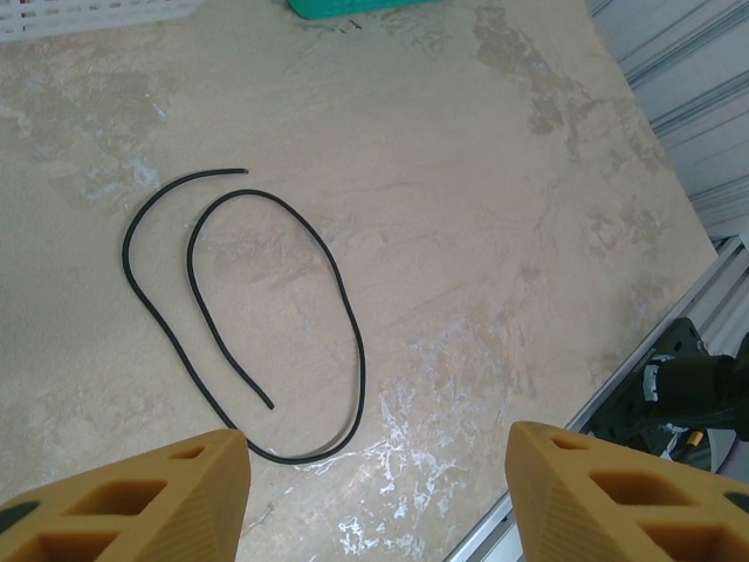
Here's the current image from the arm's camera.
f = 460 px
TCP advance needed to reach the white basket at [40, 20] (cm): 19.9
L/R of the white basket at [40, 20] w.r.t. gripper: left
